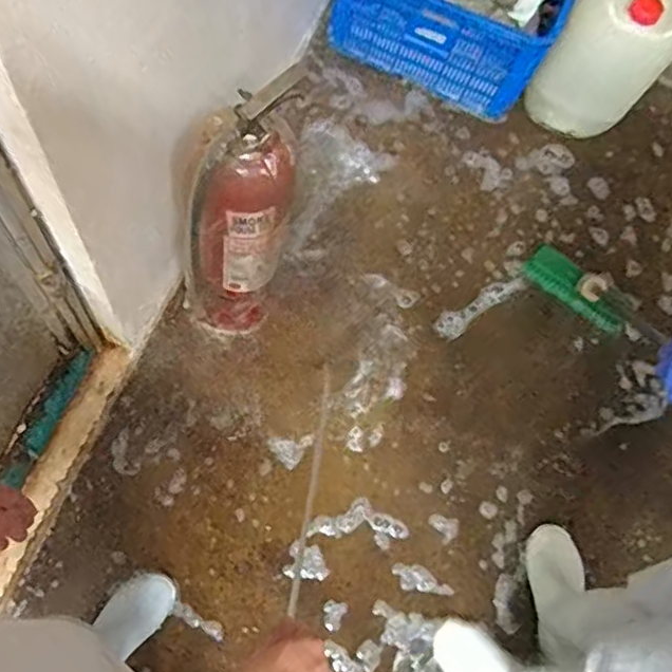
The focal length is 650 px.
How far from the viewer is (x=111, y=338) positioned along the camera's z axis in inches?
54.81

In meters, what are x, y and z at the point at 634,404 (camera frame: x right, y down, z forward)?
(0.694, 0.170, 1.600)

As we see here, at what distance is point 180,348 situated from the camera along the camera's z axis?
1.48m

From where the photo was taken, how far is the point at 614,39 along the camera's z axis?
1.56 m

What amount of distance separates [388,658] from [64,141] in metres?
1.15

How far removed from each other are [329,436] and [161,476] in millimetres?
386

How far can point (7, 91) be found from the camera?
2.135 feet

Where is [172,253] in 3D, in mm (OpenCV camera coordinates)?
(-334, -164, 1310)

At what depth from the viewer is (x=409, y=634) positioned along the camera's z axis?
1.33 m

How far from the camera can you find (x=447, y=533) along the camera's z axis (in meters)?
1.43

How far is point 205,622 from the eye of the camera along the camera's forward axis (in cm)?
127.0

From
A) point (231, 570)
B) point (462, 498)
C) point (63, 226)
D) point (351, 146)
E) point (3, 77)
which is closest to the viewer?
point (3, 77)

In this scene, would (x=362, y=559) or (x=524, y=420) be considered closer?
(x=362, y=559)

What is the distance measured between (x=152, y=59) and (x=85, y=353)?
64.5 centimetres

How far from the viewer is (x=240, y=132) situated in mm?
936

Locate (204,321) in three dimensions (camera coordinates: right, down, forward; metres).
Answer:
(-0.313, -0.030, 1.511)

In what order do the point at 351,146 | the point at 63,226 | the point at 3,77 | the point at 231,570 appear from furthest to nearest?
the point at 351,146, the point at 231,570, the point at 63,226, the point at 3,77

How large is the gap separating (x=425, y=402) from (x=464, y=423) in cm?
10.1

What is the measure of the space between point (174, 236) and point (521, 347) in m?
0.87

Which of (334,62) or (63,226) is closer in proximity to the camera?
(63,226)

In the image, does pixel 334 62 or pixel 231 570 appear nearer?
pixel 231 570

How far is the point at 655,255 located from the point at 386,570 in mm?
1053

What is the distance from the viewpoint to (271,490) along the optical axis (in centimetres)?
139.8
